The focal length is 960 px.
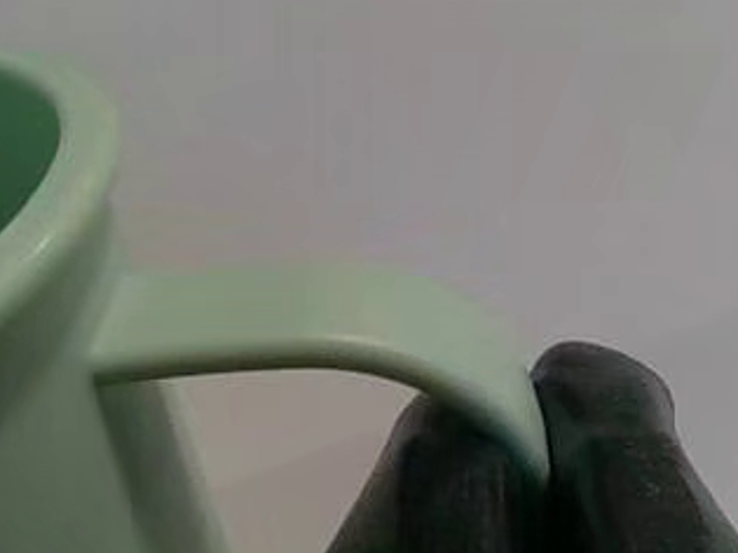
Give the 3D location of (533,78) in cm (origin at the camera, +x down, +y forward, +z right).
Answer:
(-4.7, 22.7, 3.9)

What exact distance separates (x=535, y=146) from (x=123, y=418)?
140 mm

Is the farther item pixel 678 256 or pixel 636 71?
pixel 636 71

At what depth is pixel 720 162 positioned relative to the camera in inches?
7.54

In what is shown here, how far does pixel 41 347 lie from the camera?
2.89 inches

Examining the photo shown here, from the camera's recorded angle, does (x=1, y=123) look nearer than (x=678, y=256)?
Yes

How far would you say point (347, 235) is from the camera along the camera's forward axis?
193mm

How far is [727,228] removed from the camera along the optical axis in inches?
6.94

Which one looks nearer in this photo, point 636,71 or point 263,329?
point 263,329

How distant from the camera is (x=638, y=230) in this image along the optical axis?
0.18m

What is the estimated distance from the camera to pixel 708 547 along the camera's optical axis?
63 mm

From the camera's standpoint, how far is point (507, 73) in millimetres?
231

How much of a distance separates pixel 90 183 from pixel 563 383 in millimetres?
44

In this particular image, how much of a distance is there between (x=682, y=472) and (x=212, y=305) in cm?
4.0

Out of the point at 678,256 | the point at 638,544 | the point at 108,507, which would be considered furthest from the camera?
the point at 678,256

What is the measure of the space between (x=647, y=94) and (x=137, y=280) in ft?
0.52

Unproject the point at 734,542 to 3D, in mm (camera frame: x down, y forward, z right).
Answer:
(19, 66, 26)

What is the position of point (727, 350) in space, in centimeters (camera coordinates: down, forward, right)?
(1.2, 15.4, 5.9)

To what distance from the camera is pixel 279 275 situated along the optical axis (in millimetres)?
81

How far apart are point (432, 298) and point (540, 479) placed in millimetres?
17

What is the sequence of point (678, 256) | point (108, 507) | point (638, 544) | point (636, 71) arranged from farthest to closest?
point (636, 71) → point (678, 256) → point (108, 507) → point (638, 544)

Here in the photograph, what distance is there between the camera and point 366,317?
75mm
